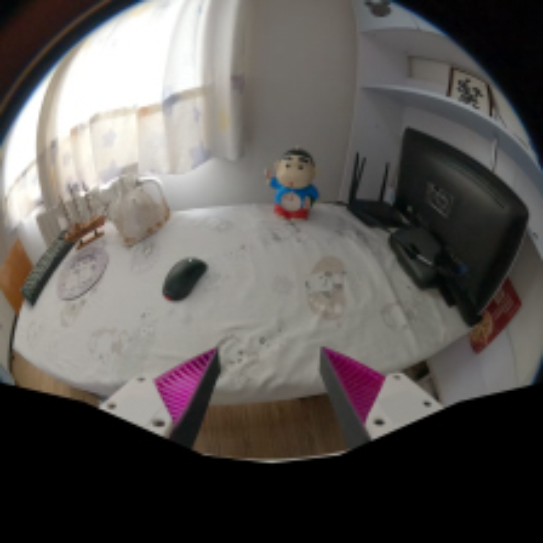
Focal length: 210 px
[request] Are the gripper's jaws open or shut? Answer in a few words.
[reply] Open, with nothing between them.
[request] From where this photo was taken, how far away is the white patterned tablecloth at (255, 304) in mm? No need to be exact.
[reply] 426 mm
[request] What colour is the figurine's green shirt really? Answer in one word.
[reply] Blue
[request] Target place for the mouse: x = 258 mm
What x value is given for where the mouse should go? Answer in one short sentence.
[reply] The mouse should go at x = 258 mm.
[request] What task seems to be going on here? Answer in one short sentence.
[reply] The gripper seems to be getting ready to handle something on the table, perhaps the mouse.
